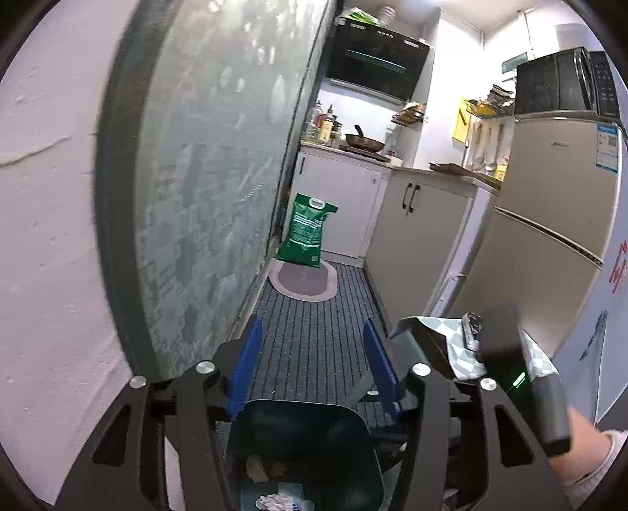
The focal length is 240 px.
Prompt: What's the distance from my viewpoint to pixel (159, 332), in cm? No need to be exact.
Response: 25 cm.

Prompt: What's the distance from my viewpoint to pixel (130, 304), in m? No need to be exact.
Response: 0.16 m.

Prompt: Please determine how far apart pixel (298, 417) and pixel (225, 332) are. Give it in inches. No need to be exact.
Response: 14 in.

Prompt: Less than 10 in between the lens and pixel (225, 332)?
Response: No.

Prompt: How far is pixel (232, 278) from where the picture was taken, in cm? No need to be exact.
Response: 59 cm.

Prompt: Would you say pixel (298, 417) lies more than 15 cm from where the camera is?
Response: Yes.

